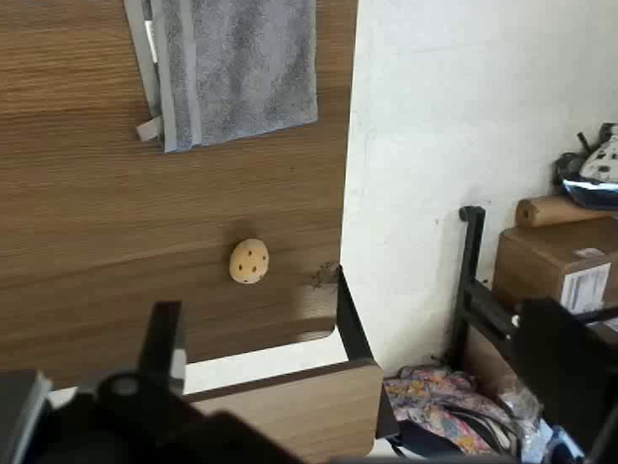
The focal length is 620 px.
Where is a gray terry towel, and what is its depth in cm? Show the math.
Location: (233, 7)
Opposite edges: (157, 59), (315, 44)
Size in pixels = √((315 − 157)² + (59 − 44)²) = 159 px
Physical size ≈ 16.1 cm
Distance from the camera = focal length × physical size ÷ size in pixels = 620 × 16.1 ÷ 159 = 62.8 cm
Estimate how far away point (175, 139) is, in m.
0.63
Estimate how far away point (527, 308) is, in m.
0.16
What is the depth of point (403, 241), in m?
1.55
